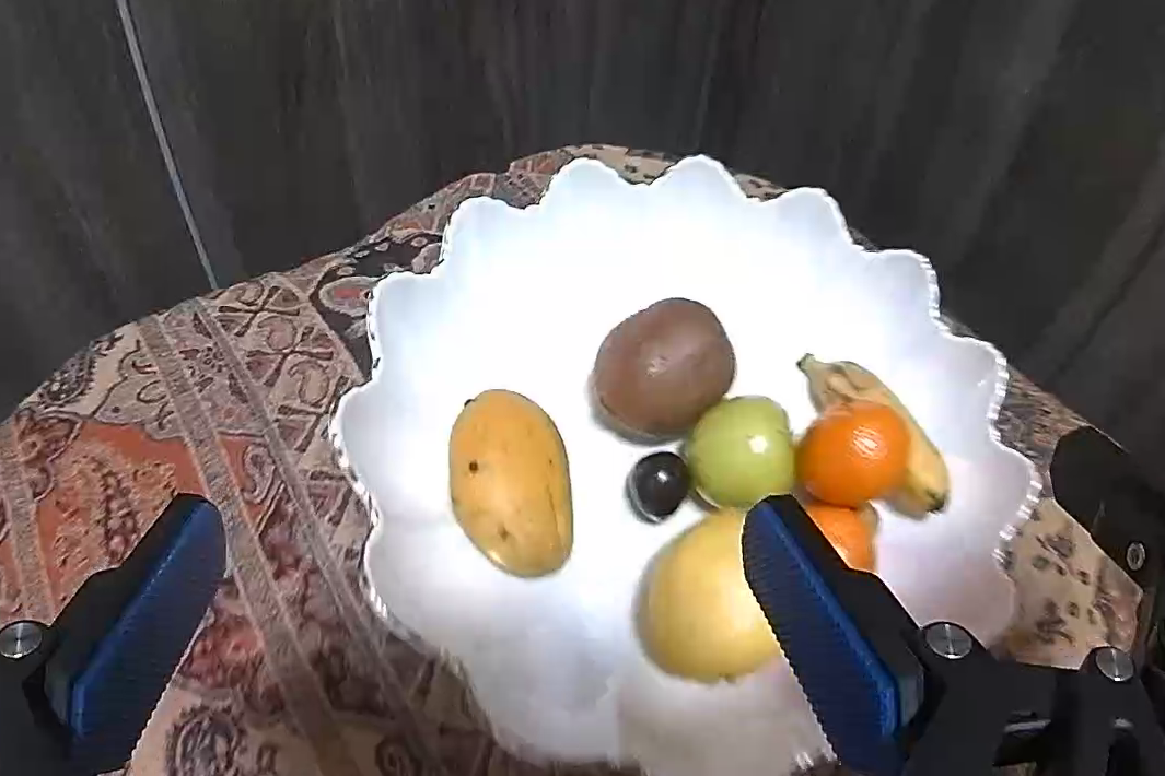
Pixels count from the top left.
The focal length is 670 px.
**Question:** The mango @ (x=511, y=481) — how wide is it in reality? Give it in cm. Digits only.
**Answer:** 4.6

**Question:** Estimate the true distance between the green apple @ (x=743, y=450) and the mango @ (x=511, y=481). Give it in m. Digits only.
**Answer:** 0.089

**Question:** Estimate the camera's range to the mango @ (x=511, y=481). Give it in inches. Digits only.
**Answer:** 9.5

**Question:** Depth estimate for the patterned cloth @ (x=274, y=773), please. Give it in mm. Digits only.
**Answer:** 196

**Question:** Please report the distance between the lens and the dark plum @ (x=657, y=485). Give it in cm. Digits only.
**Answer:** 25.3

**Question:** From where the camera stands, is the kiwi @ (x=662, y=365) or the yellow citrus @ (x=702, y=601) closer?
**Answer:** yellow citrus

